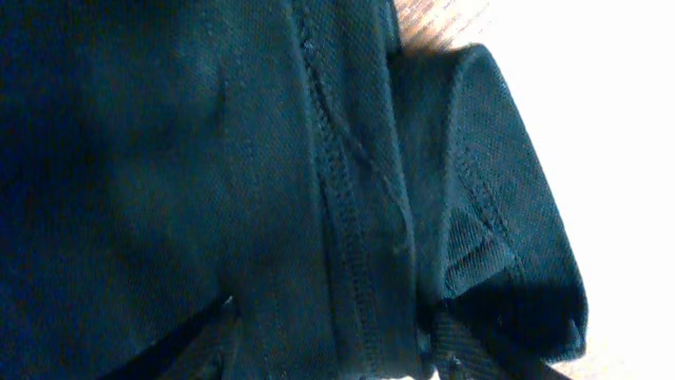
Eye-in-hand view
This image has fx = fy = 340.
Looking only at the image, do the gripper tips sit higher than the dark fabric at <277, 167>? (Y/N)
N.
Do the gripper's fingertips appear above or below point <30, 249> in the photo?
Below.
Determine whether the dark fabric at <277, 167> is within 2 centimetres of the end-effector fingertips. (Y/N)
N.
